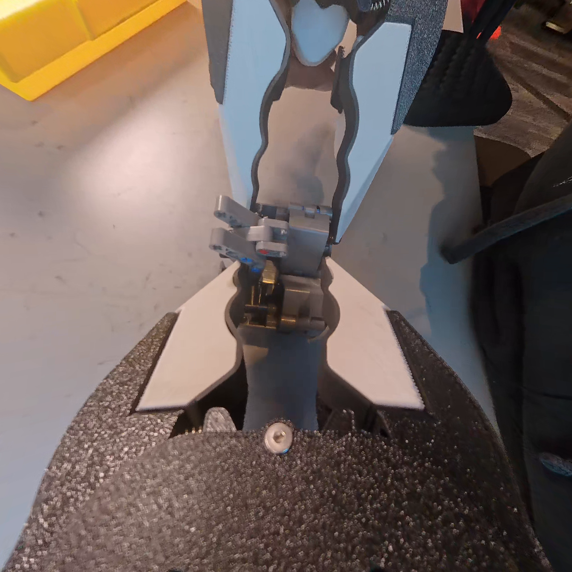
Operator: Work out how far the yellow bin seen at (46, 46) is from the camera's viewpoint.
Robot: The scene depth at the yellow bin seen at (46, 46) is 15.3 cm.
Operator: Work out how far point (26, 196) is from the camera's viewpoint.
Robot: The scene depth at point (26, 196) is 15.8 cm.
Operator: Work out how far point (535, 493) is from the camera's viewpoint.
Robot: The scene depth at point (535, 493) is 14.0 cm.
Operator: Work out how far point (492, 78) is from the camera's viewpoint.
Robot: The scene depth at point (492, 78) is 27.6 cm.
Operator: Work out how far point (331, 506) is from the camera's viewpoint.
Robot: The scene depth at point (331, 506) is 4.3 cm.
Operator: Work out how far point (243, 64) is from the camera's viewpoint.
Robot: The scene depth at point (243, 64) is 10.8 cm.
Operator: Please tell me the depth of point (537, 465) as seen from the camera.
Robot: In this image, the depth of point (537, 465) is roughly 13.7 cm.
